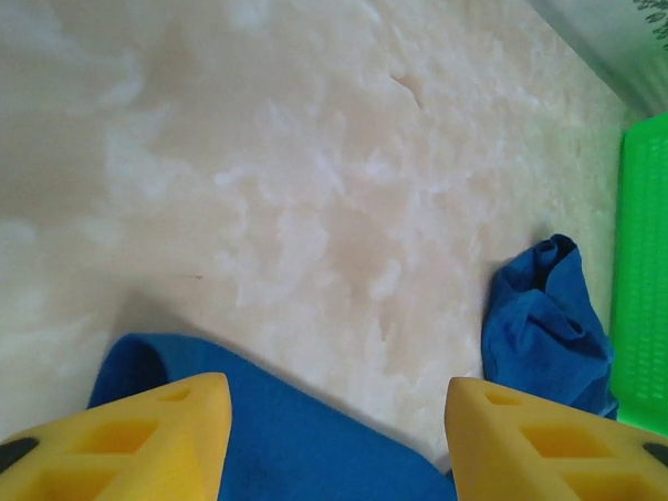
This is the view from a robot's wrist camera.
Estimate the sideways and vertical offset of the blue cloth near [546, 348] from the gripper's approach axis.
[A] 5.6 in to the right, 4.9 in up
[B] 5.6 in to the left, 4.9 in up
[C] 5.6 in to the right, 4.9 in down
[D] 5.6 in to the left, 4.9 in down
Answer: [C]
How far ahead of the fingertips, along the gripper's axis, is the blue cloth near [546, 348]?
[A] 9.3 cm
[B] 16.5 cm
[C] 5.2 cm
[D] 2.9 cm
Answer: [B]
